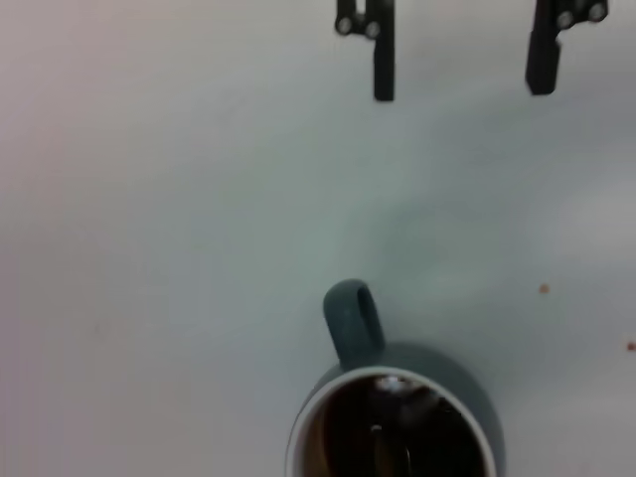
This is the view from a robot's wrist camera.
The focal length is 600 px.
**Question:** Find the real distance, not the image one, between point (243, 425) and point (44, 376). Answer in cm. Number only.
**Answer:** 12.4

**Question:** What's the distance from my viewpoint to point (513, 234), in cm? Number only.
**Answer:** 30.6

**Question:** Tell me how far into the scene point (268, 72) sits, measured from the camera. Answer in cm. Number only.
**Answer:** 34.5

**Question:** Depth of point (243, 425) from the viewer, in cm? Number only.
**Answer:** 32.6

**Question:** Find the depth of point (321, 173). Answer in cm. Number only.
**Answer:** 33.2

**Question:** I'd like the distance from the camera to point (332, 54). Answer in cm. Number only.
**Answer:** 33.8

